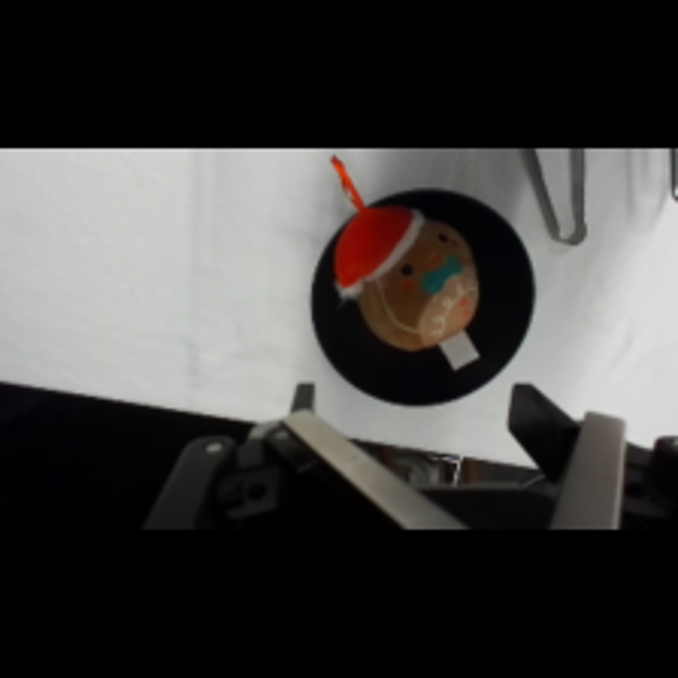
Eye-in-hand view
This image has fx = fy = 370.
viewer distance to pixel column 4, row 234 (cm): 37
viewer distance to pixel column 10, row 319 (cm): 40
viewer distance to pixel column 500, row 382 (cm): 37
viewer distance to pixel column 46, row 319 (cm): 39
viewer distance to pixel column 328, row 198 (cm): 33
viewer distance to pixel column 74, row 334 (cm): 40
